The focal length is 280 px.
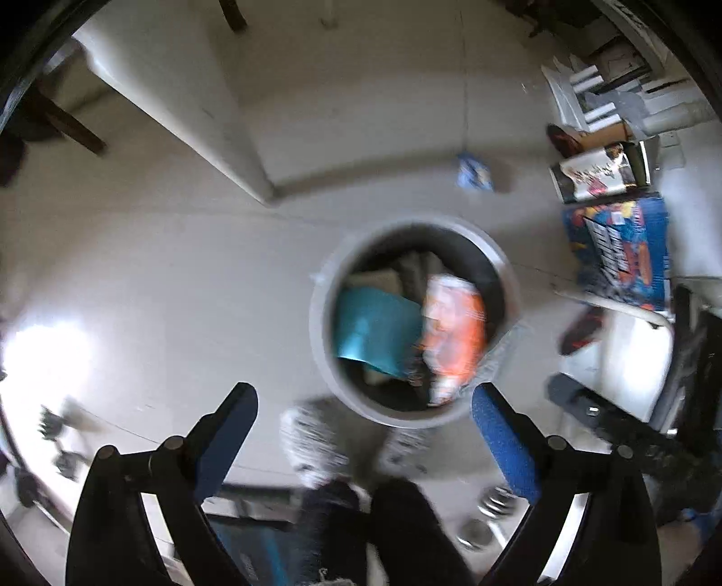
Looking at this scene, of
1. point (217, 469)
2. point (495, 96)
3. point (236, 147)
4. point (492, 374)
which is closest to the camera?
point (217, 469)

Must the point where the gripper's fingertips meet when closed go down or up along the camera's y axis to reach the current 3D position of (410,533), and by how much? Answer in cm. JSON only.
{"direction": "down", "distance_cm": 33.7}

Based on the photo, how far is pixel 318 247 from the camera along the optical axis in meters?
0.53

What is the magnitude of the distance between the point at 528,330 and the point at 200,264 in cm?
78.0

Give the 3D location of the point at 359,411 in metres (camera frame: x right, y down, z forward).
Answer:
(-0.004, 0.118, 0.298)

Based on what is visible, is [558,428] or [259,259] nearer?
[259,259]

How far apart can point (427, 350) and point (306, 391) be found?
338mm

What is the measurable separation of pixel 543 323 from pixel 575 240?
0.25 meters

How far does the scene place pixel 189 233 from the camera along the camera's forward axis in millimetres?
485

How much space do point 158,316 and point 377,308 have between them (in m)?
0.51

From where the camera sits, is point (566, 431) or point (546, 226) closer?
point (546, 226)

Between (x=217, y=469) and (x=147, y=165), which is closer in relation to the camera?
(x=217, y=469)

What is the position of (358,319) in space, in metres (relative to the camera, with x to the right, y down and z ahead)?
(-0.006, 0.014, 0.292)

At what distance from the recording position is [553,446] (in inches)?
2.60

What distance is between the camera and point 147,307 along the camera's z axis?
1.596 ft

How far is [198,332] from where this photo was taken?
0.51 metres

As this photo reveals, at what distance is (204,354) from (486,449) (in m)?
0.76

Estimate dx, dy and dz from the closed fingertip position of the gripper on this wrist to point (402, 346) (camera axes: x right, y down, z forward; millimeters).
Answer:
(45, 12, 184)

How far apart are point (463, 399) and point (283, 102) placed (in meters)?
0.67

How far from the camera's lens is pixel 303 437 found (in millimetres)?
504

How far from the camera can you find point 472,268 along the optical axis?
34.8 centimetres

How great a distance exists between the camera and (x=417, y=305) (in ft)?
1.14

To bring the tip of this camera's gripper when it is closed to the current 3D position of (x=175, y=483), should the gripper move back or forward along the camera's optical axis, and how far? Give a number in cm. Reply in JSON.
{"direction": "back", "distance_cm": 7.8}

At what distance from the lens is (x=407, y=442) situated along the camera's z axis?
52.6 cm

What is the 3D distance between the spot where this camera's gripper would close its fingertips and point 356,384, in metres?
0.19

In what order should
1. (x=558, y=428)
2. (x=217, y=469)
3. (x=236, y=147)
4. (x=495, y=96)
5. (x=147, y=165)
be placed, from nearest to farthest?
(x=217, y=469) → (x=236, y=147) → (x=147, y=165) → (x=495, y=96) → (x=558, y=428)

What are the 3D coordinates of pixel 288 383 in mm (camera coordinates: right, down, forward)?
(-156, 161, 549)
